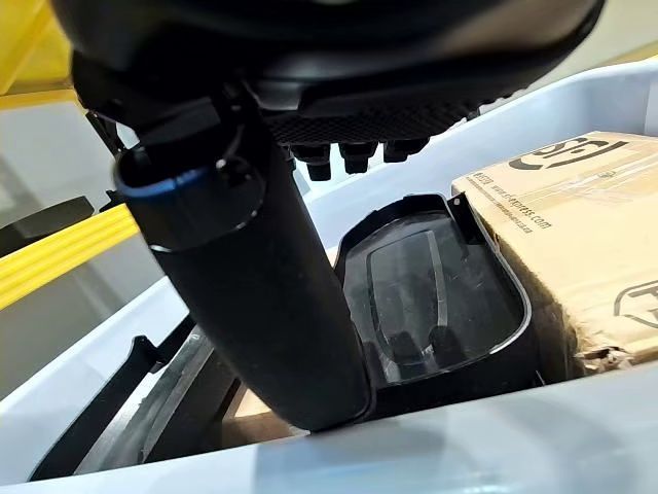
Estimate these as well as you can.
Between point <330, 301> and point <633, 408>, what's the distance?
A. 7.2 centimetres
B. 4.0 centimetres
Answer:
A
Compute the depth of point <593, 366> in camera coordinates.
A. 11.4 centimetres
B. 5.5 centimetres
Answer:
A
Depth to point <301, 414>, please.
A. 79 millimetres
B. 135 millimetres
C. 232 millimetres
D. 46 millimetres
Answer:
A
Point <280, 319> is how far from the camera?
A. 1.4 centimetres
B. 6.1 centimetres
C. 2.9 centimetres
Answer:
B
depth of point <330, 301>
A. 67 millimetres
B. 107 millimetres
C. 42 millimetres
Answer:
A
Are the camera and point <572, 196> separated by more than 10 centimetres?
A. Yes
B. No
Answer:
A
